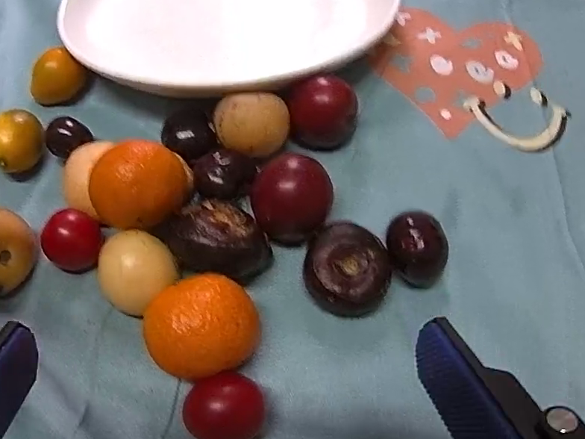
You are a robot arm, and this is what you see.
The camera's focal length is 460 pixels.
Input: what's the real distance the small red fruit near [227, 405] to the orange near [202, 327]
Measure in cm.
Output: ~3.1 cm
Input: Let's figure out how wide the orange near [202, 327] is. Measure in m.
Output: ~0.045 m
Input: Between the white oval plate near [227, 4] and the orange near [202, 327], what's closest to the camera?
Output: The orange
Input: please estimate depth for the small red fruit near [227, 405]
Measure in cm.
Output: ~15.8 cm
